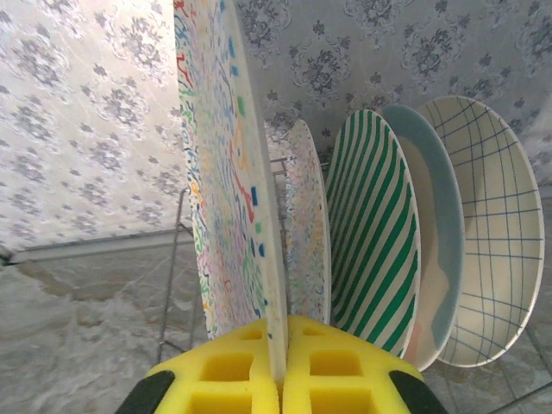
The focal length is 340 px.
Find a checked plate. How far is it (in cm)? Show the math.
Location: (496, 233)
Edge pixels: (476, 101), (496, 358)
Size in the image = √((496 − 476)² + (358 − 101)²) = 258 px
Actual size ≈ 20.0 cm
Distance = focal length × actual size / size in the image = 340 × 20.0 / 258 = 26.4 cm
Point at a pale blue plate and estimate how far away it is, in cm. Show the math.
Location: (435, 250)
Edge pixels: (418, 113), (439, 354)
Size in the image = √((439 − 418)² + (354 − 113)²) = 242 px
Actual size ≈ 18.1 cm
Distance = focal length × actual size / size in the image = 340 × 18.1 / 242 = 25.4 cm
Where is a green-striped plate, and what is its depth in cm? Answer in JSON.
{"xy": [375, 241], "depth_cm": 28.7}
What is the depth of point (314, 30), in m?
0.329
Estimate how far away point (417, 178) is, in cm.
26.4
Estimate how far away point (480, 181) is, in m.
0.275
